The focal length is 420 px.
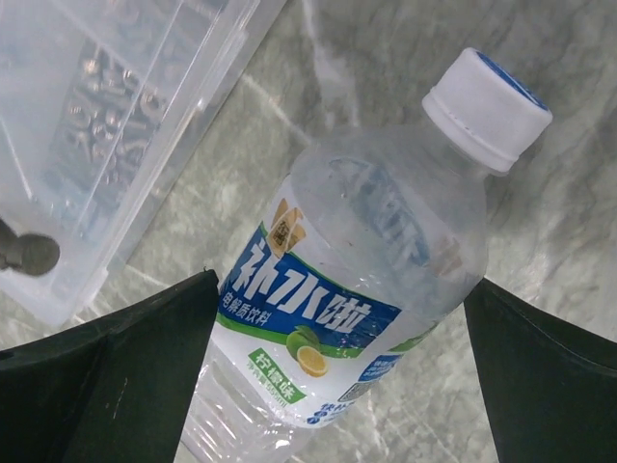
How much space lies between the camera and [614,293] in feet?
0.497

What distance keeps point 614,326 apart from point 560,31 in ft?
0.385

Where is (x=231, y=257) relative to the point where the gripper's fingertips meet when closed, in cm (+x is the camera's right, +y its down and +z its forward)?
(-5.0, -0.5, 7.0)

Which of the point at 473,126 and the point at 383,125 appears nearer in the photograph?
the point at 473,126

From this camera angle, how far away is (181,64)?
0.141 metres

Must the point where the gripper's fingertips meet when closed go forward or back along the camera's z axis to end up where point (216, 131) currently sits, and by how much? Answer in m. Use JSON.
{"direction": "forward", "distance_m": 0.038}

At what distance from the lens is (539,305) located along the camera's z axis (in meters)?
0.166

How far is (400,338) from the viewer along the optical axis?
12.6 cm

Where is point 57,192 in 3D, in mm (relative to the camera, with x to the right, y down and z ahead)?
(-126, -20, 225)

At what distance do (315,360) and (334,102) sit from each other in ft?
0.311

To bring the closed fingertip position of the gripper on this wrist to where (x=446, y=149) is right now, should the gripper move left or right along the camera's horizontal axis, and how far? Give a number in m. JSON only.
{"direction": "right", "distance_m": 0.028}

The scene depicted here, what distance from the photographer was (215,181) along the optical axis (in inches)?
7.89

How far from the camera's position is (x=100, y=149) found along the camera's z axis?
0.673 feet

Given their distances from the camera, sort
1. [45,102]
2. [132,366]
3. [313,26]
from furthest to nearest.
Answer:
[45,102] → [313,26] → [132,366]

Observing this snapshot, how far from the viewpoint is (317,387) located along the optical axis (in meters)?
0.138

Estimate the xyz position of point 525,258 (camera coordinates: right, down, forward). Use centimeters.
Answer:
(8.7, 1.1, 15.9)

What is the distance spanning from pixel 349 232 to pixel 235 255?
0.363ft

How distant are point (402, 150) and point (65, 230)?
14.9 cm

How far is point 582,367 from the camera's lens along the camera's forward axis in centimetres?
6.6

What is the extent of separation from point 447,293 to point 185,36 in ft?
0.411

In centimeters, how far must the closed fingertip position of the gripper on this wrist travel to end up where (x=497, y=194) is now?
6.9

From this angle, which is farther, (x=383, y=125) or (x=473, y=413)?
(x=473, y=413)

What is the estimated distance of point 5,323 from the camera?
0.336m

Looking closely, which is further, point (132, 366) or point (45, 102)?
point (45, 102)

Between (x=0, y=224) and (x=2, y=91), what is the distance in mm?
65

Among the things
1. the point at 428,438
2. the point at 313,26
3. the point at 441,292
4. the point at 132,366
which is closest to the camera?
the point at 132,366

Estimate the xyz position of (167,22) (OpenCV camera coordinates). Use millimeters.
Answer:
(-52, -78, 161)
